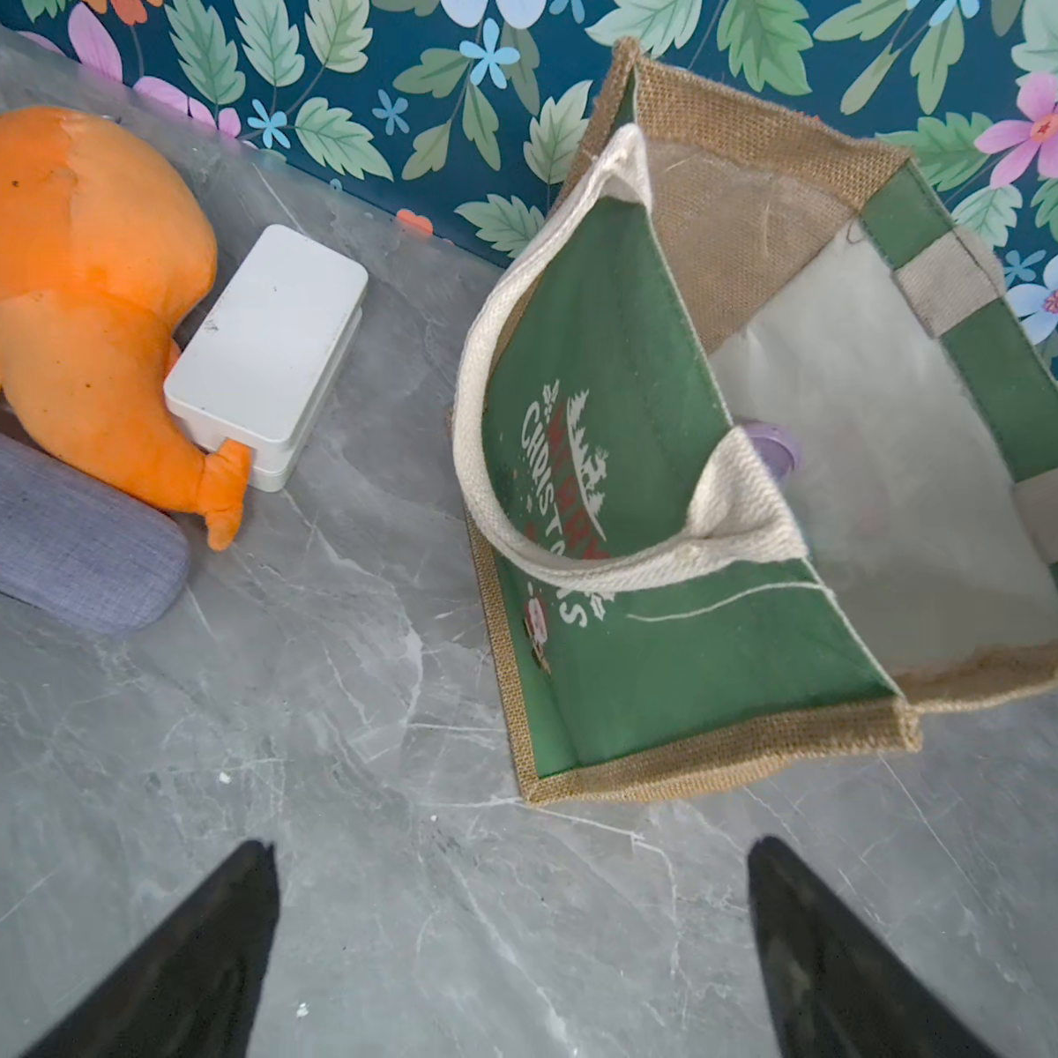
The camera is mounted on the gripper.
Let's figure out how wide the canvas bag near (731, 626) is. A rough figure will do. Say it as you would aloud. Twenty-seven centimetres.
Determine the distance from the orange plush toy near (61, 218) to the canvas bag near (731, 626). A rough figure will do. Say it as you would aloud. Thirty-four centimetres.
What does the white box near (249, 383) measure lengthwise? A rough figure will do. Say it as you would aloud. Fourteen centimetres.
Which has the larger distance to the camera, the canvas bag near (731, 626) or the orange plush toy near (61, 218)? The orange plush toy.
